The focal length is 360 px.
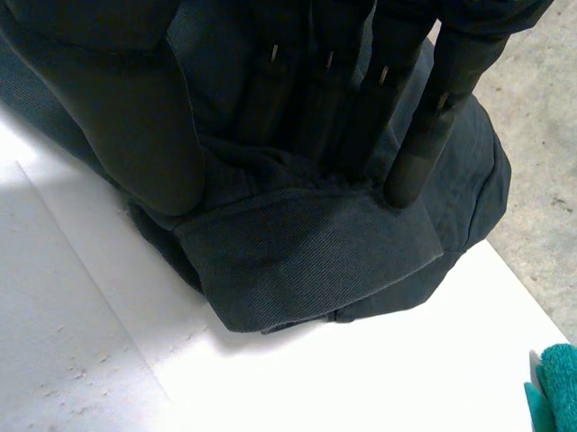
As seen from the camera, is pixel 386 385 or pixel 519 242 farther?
pixel 519 242

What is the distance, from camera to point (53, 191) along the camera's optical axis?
0.371 feet

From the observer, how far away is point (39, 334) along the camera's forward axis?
0.292 ft

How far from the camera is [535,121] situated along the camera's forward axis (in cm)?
48.3

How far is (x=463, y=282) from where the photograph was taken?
336 millimetres

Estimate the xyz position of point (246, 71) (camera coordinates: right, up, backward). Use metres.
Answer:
(-0.014, 0.052, -0.130)

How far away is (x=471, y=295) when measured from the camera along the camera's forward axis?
0.33 m

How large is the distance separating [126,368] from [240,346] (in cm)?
4.0

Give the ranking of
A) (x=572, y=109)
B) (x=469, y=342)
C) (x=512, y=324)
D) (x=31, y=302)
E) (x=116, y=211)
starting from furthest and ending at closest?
(x=572, y=109) → (x=512, y=324) → (x=469, y=342) → (x=116, y=211) → (x=31, y=302)

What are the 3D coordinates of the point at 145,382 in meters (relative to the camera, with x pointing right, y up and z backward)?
(-0.039, -0.047, -0.099)

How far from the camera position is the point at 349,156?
13.2cm

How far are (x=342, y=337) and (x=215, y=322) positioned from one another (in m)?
0.07

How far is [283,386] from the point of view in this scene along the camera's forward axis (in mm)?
129

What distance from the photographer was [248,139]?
12.9cm

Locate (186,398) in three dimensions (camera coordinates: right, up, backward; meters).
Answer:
(-0.029, -0.054, -0.104)

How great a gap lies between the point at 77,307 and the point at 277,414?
73 mm

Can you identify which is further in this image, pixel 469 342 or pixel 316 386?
pixel 469 342

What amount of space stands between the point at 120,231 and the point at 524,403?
1.011ft

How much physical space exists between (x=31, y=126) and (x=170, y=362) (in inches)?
3.57

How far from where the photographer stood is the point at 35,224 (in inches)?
4.09

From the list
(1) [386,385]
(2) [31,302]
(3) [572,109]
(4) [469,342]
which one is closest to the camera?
(2) [31,302]

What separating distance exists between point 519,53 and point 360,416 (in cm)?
52.8

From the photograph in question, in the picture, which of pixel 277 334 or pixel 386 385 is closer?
pixel 277 334
